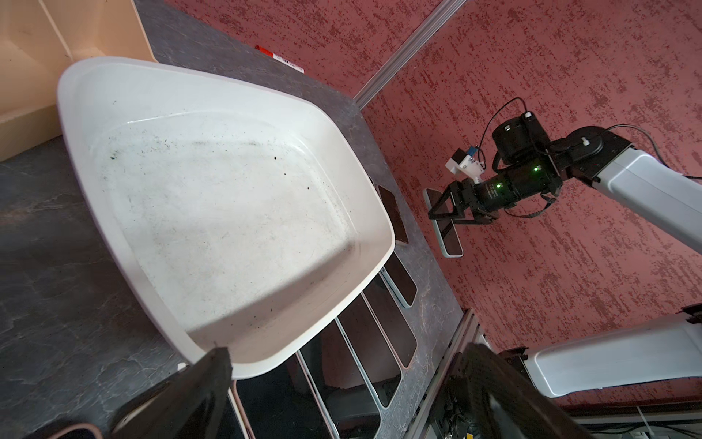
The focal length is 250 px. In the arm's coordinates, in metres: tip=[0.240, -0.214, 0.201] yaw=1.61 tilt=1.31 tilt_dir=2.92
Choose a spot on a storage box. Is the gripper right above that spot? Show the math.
Storage box: pixel (125, 243)
Going straight down, the gripper lands at: (183, 408)
Gap right in the image ≈ -0.086 m
Gap up in the image ≈ 0.066 m
Image right, in the arm's axes = (cos(yaw), sin(yaw)) = (cos(1.61), sin(1.61)) = (-0.039, 0.999)
Image up, in the arm's axes = (-sin(yaw), cos(yaw)) = (-0.999, -0.039)
Move = gap right × image right + gap up × image up = -0.086 × (-0.039, 0.999) + 0.066 × (-0.999, -0.039) = (-0.063, -0.088) m
Goal = tip + move = (0.240, -0.214) + (-0.063, -0.088) = (0.177, -0.302) m
Length of the move = √((-0.063)² + (-0.088)²) = 0.108 m
Lined up (within 0.02 m)? 0.108 ≥ 0.02, so no
